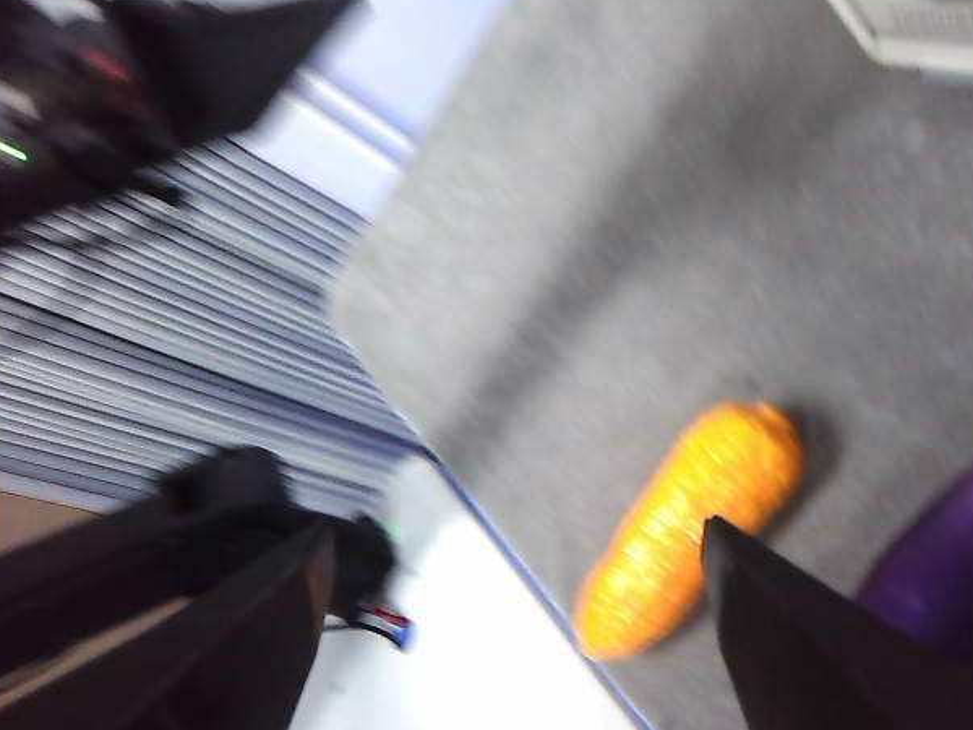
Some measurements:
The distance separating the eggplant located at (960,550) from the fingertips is 20 cm.
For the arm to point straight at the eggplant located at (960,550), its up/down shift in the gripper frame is 7 cm down.
